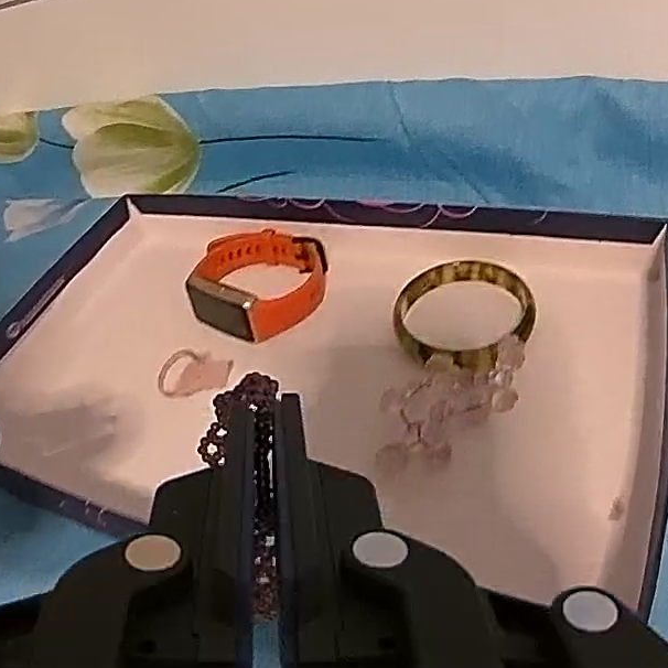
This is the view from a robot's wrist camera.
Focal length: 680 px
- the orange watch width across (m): 0.064
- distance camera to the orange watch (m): 0.303
